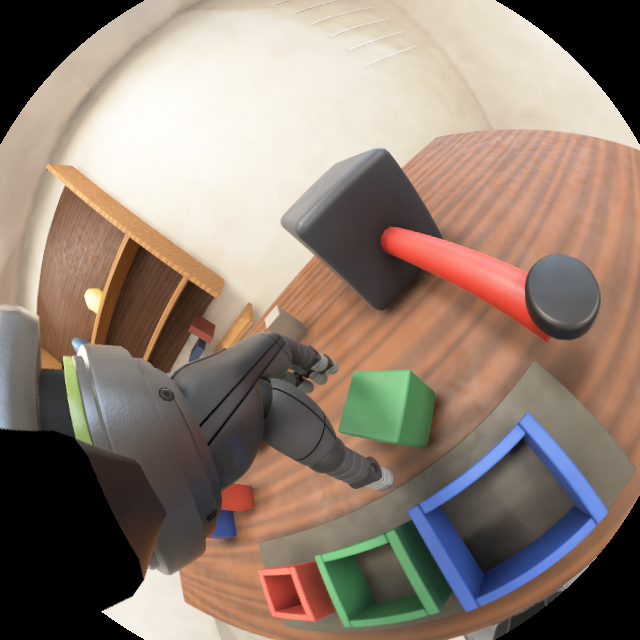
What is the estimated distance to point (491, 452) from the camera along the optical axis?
8.9 centimetres

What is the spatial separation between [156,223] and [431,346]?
1.686 metres

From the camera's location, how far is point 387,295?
0.295m

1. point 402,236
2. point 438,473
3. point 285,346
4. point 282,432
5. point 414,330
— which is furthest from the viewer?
point 414,330

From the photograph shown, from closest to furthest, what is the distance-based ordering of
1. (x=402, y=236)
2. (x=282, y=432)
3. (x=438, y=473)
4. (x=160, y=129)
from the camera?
(x=282, y=432)
(x=438, y=473)
(x=402, y=236)
(x=160, y=129)

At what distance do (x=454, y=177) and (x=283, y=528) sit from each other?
0.716 m

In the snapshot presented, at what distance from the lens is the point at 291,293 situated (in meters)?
0.597

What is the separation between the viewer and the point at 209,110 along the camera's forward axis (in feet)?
2.762

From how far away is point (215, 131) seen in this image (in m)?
0.945

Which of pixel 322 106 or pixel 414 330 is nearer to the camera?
pixel 414 330

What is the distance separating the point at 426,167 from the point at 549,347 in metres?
0.554

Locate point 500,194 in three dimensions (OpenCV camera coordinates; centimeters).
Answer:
(30.5, -21.2, 23.8)

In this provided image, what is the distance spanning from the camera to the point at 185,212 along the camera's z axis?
3.814 ft

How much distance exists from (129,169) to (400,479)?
6.400 feet

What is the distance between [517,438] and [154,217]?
1788 mm

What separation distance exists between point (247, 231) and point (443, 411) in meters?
1.513

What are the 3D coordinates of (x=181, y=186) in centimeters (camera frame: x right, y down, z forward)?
(-91.7, -88.4, 106.4)

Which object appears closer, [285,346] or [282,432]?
[282,432]

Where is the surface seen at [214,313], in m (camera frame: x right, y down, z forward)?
(-0.822, -0.051, 1.579)

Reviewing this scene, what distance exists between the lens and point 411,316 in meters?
0.276

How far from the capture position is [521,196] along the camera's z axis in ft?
0.668

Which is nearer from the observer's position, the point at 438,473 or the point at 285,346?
the point at 285,346

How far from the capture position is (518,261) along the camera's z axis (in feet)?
0.606
